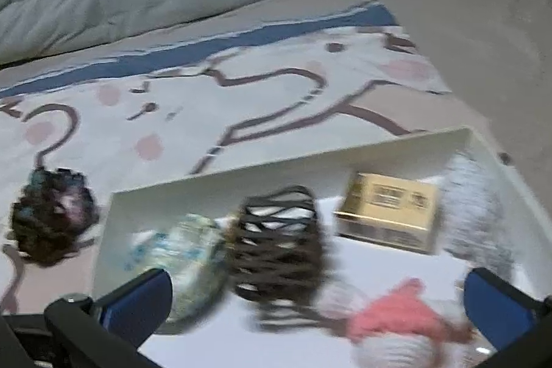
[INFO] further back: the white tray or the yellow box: yellow box
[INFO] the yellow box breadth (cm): 7
